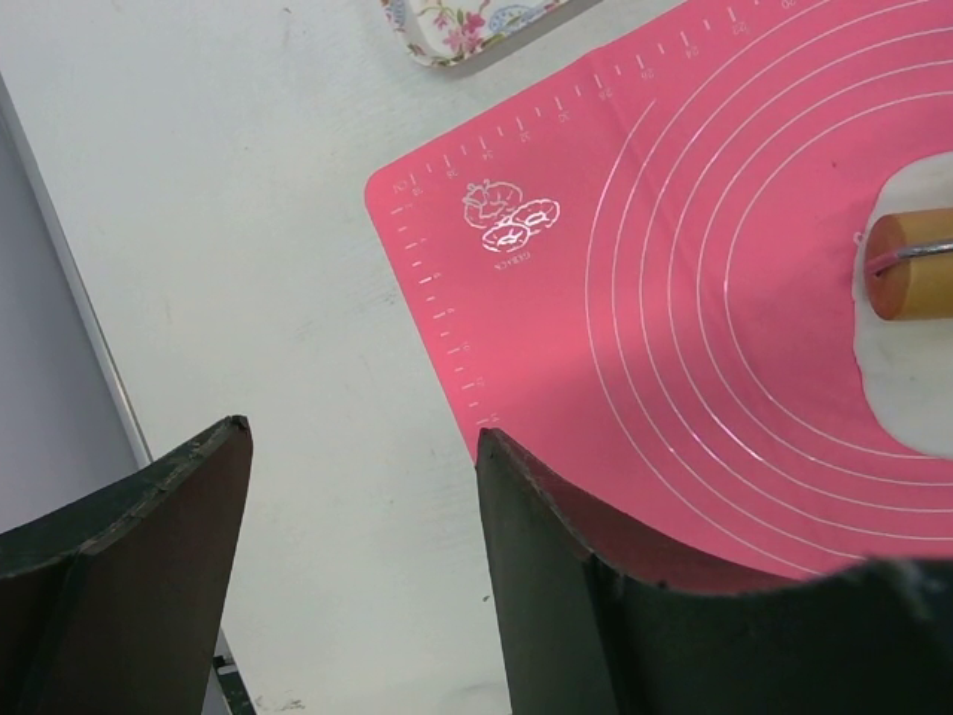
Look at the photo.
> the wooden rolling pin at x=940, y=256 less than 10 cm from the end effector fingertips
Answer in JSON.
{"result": false}
